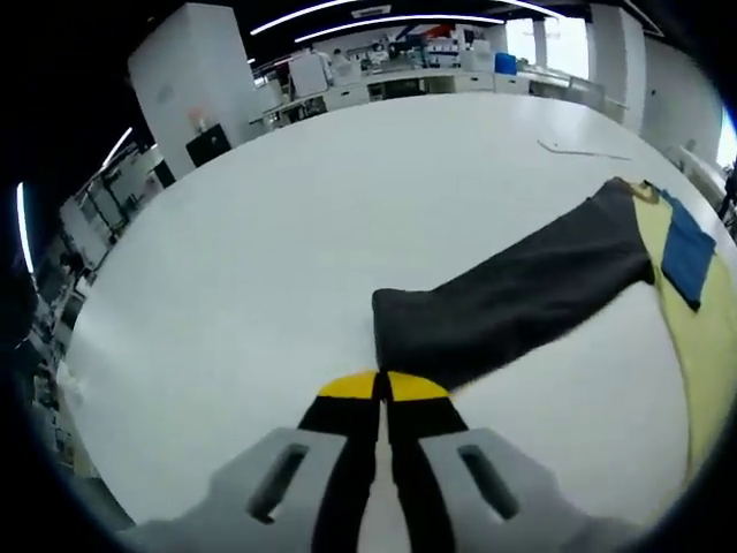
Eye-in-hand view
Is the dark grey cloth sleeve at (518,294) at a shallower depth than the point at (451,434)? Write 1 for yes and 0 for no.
0
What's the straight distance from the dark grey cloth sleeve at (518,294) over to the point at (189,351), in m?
0.311m
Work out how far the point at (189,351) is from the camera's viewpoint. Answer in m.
0.189m
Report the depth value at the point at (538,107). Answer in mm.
542mm
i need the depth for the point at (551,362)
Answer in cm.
12.8cm
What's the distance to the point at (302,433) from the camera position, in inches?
2.4in
